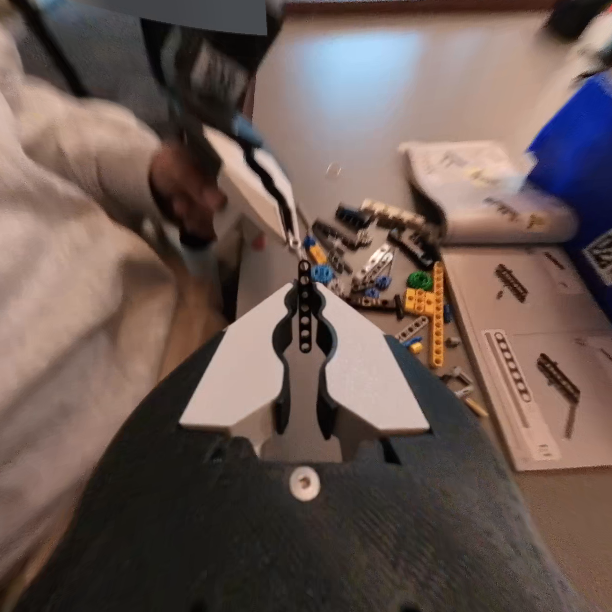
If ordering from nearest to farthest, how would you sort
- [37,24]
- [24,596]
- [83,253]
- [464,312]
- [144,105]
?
[24,596] → [83,253] → [464,312] → [37,24] → [144,105]

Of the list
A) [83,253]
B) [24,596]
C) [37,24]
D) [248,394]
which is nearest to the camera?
[24,596]

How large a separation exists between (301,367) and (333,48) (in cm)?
58.9

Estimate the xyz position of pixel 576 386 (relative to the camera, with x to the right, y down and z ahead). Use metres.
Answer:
(0.206, 0.061, 0.196)

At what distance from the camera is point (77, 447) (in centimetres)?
17.9

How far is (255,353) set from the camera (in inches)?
3.36

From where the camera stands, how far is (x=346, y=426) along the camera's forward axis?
0.229 ft

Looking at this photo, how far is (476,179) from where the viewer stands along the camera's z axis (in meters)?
0.295

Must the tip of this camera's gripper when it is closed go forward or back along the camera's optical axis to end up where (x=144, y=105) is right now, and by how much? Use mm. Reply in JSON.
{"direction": "forward", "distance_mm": 1546}

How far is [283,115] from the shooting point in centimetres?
37.7

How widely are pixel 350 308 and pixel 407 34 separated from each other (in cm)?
67.8

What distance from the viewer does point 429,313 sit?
22.3 cm

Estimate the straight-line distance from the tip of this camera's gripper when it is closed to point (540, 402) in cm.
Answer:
19.7

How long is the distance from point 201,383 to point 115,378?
0.173 m

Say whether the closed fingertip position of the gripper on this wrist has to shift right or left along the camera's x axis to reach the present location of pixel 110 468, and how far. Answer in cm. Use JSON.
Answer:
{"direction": "left", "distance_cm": 4.2}

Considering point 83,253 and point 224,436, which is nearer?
point 224,436

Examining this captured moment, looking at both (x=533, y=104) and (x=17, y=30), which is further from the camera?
(x=17, y=30)

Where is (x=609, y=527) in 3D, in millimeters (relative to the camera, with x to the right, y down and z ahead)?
(189, 138, 160)

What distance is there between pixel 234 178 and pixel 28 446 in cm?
21.6

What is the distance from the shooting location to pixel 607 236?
220 mm

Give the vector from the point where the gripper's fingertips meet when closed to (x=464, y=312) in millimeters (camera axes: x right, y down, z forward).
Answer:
(138, 20, 70)

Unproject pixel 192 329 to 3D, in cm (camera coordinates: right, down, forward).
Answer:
(-11.1, 2.3, 25.0)

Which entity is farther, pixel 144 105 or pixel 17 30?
pixel 17 30

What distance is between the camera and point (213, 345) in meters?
0.088

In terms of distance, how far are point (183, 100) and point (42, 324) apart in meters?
0.182

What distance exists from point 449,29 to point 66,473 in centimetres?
86.3

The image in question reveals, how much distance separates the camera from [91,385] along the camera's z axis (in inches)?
7.44
